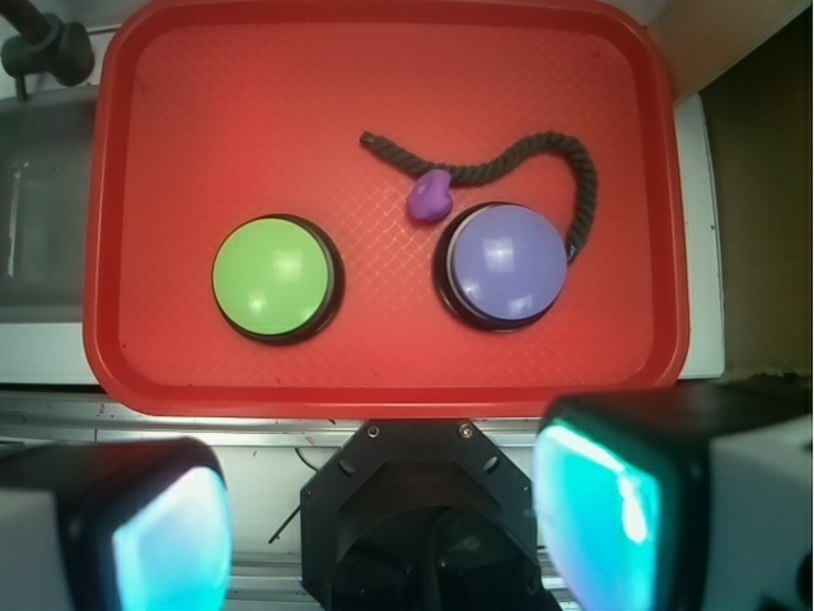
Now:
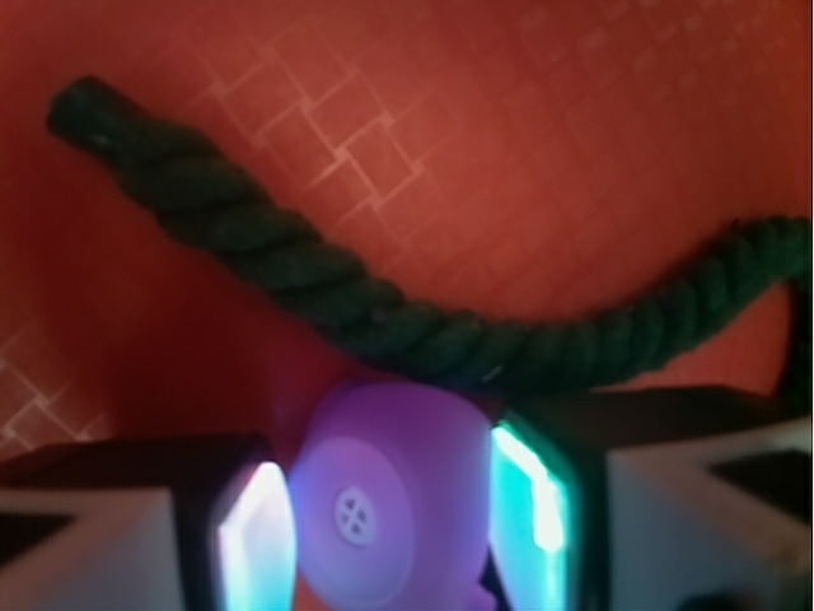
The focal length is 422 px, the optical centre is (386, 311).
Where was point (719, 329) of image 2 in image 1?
[514, 161]
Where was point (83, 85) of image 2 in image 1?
[365, 132]
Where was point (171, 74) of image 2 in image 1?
[376, 132]
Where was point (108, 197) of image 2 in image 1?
[367, 154]
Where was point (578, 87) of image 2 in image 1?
[461, 119]
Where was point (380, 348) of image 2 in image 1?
[421, 169]
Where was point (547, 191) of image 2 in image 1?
[459, 142]
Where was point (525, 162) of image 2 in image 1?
[452, 137]
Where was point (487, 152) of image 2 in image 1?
[442, 136]
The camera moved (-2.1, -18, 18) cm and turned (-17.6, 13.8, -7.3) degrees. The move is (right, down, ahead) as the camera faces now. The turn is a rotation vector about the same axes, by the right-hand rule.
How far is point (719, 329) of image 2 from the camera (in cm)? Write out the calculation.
In image 1: (514, 161)
Lens distortion: too large to triangulate
Estimated depth ≈ 7.2 cm
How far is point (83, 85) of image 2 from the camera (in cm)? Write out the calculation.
In image 1: (365, 132)
Lens distortion: too large to triangulate
Estimated depth ≈ 4.3 cm
